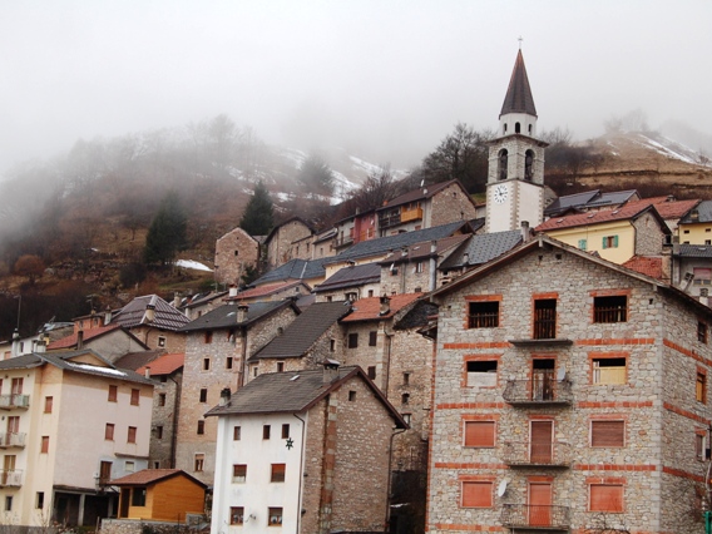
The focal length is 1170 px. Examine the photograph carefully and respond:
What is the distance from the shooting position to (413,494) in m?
55.0

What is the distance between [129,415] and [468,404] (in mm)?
29046

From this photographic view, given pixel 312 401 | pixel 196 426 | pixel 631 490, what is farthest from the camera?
pixel 196 426

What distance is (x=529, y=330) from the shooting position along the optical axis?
42449 millimetres

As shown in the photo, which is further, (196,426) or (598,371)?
(196,426)

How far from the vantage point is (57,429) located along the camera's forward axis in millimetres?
62177

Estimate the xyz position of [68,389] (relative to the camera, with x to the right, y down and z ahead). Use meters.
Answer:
(-15.56, 6.61, 63.08)

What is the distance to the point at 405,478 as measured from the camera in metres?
56.7

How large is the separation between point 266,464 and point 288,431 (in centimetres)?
180

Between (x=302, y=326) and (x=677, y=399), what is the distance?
30.6 m

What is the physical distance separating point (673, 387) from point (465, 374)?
24.6 ft

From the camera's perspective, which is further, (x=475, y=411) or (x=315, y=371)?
(x=315, y=371)

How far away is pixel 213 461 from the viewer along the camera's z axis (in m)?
65.3

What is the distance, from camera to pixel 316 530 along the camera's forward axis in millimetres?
49443

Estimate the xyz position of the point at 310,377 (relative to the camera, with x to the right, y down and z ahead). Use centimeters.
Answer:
(-210, 509, 5348)

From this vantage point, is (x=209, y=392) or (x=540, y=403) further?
(x=209, y=392)

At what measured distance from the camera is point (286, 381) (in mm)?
54417

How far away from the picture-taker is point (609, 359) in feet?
134

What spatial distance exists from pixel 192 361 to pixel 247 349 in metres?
4.46

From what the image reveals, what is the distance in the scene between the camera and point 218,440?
53270 mm

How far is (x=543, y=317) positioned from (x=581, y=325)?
152cm

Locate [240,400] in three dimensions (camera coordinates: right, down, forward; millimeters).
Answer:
(-5353, 6164, 53830)

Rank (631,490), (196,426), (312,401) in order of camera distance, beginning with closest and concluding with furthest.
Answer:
1. (631,490)
2. (312,401)
3. (196,426)
